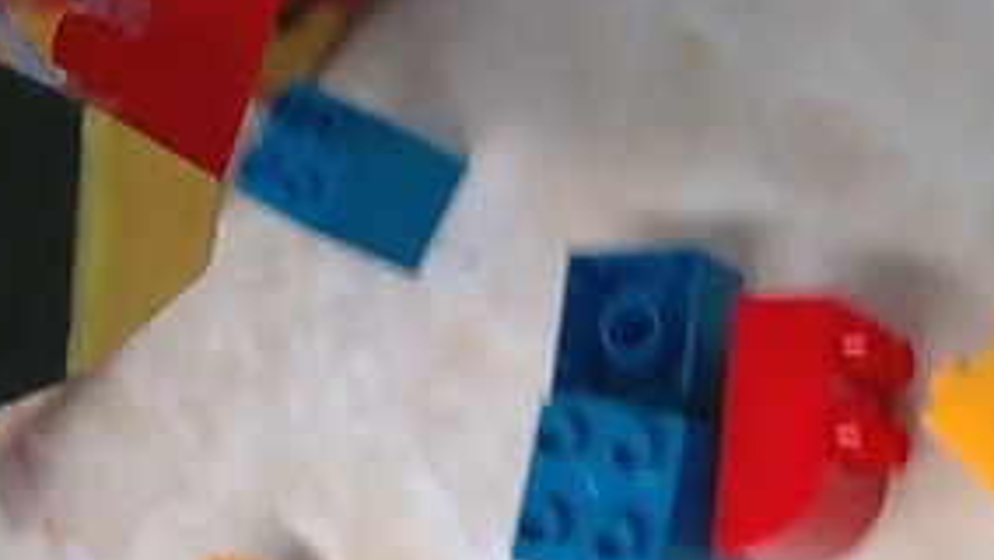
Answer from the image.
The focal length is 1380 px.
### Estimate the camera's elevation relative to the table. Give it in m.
0.254 m.

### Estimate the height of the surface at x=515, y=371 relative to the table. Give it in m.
0.000 m.

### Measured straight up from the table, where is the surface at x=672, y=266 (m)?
0.021 m.

